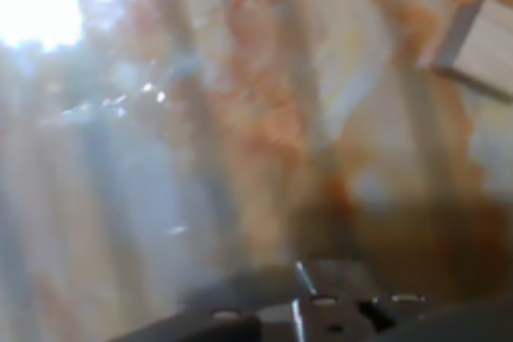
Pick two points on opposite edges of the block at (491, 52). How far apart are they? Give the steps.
Physical span ≈ 3.3 cm
Edges: (476, 87), (512, 9)
Apparent span = sqrt((512 - 476)^2 + (87 - 9)^2) = 86 px
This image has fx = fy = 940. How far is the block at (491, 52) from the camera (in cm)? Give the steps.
Depth = focal length * physical span / apparent span = 940 * 3.3 / 86 = 36.1 cm
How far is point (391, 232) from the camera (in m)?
0.392
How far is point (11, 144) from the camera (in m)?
0.389
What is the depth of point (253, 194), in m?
0.391
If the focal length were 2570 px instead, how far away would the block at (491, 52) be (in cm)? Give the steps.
Depth = focal length * physical span / apparent span = 2570 * 3.3 / 86 = 98.6 cm
